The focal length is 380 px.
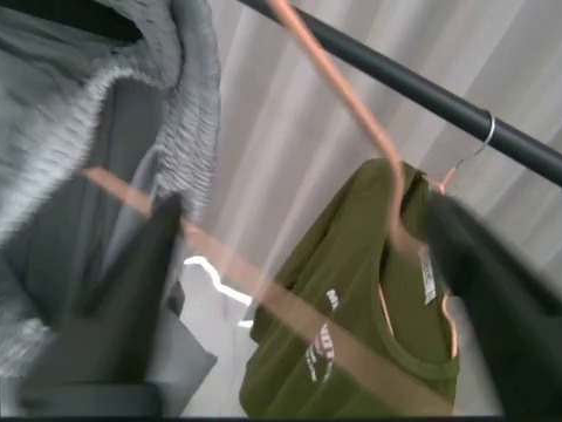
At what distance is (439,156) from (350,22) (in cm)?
40.2

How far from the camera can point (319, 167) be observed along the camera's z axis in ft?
3.690

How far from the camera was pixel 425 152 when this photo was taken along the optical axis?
0.948 meters

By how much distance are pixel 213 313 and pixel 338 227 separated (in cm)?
97.0

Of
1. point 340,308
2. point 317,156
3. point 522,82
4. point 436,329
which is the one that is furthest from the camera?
point 317,156

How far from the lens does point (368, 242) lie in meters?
0.493

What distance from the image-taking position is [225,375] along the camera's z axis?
1.246 m

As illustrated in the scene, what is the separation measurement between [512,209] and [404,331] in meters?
0.651

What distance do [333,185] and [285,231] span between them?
0.253m

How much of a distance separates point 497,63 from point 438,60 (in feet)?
0.399

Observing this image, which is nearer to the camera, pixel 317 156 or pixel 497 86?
pixel 497 86

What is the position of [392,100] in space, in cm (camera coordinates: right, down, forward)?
(28.0, -27.9, 94.8)

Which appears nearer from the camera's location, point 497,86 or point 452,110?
point 452,110

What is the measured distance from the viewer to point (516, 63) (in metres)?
0.788

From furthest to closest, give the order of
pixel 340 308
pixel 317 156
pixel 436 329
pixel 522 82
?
pixel 317 156 > pixel 522 82 > pixel 340 308 > pixel 436 329

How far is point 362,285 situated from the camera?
0.472 m

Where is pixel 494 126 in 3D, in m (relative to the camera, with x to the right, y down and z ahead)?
(0.198, -0.079, 0.348)

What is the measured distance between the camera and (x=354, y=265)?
1.662ft

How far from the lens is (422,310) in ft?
1.252

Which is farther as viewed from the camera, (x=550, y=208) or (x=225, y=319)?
(x=225, y=319)

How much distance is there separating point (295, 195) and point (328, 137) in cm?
21.9

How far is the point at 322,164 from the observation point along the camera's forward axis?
3.658 ft

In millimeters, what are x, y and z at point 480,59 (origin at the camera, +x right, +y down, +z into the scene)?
(435, -331, 819)
